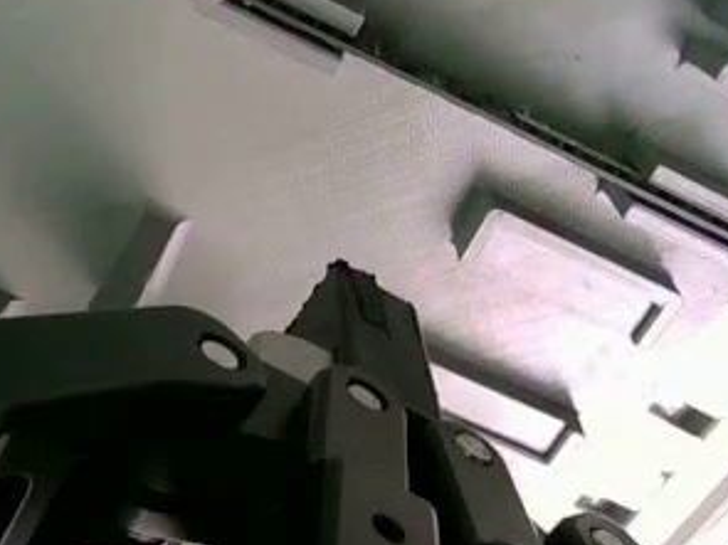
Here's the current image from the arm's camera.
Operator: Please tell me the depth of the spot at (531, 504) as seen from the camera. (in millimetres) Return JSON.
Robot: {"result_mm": 303}
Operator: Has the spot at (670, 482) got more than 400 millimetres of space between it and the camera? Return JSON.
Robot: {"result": false}
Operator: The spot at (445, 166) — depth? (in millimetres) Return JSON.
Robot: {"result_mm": 259}
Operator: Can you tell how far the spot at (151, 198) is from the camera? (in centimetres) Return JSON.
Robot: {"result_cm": 26.2}
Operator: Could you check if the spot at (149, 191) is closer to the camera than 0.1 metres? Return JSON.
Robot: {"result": false}
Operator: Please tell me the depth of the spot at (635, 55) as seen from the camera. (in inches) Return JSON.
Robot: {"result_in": 9.8}
